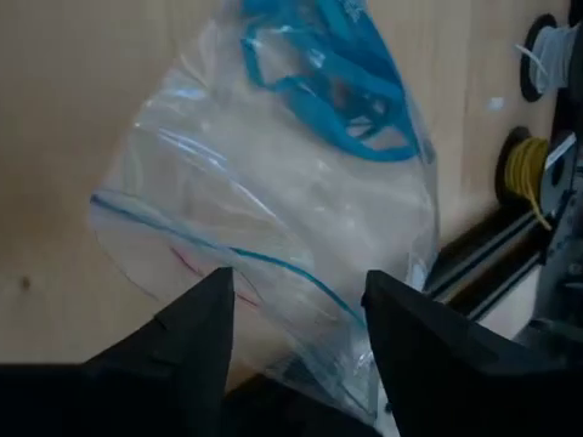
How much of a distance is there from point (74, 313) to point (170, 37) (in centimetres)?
10.0

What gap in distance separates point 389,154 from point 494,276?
0.162 m

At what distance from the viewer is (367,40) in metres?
0.191

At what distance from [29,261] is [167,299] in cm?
5.1

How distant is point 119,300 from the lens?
0.455 feet

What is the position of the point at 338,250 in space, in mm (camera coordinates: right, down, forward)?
(24, 17, 209)

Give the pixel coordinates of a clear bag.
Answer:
[269,182]

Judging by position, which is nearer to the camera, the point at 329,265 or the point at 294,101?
the point at 294,101

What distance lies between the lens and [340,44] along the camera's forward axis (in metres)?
0.181

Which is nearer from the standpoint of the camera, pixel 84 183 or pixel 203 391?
pixel 203 391

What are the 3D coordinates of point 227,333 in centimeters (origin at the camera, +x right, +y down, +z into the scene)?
(-1.5, 2.7, 9.1)

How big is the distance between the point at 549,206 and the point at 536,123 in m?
0.073

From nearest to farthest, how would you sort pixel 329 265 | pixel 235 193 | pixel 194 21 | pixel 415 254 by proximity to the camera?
pixel 194 21
pixel 235 193
pixel 329 265
pixel 415 254

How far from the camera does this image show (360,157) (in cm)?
20.8

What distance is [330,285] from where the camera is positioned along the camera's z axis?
8.14 inches

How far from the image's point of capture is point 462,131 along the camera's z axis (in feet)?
0.896

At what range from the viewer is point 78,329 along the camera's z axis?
0.131 m

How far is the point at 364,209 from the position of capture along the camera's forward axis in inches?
8.64
